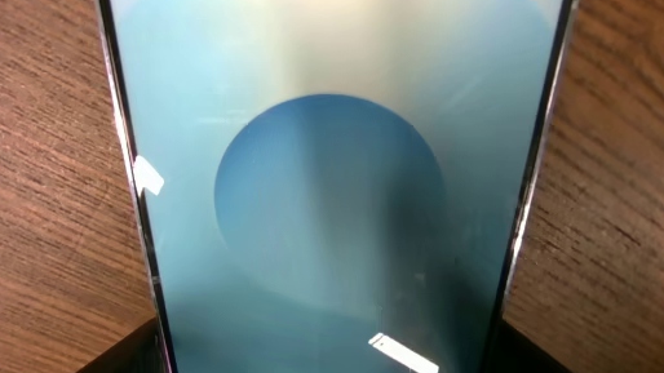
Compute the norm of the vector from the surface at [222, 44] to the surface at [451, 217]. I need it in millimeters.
about 51 millimeters

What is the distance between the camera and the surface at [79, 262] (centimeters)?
about 9.0 centimeters

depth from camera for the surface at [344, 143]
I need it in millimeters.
about 75 millimeters

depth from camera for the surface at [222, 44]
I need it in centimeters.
about 7.0 centimeters

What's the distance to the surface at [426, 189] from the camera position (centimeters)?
about 7.7 centimeters

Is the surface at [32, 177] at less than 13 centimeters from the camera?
yes

